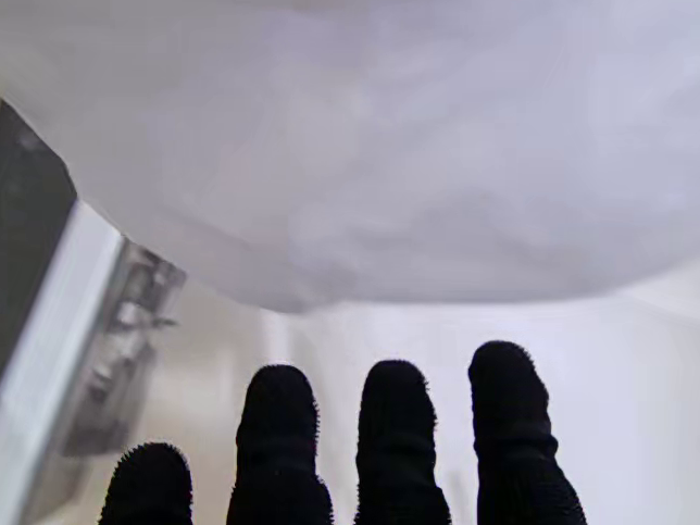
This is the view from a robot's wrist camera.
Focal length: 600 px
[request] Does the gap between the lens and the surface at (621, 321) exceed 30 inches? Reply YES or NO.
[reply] NO.
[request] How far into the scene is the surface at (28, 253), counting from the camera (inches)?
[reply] 14.8
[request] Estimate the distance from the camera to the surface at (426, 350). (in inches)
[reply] 13.8
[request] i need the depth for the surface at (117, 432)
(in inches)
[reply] 14.0
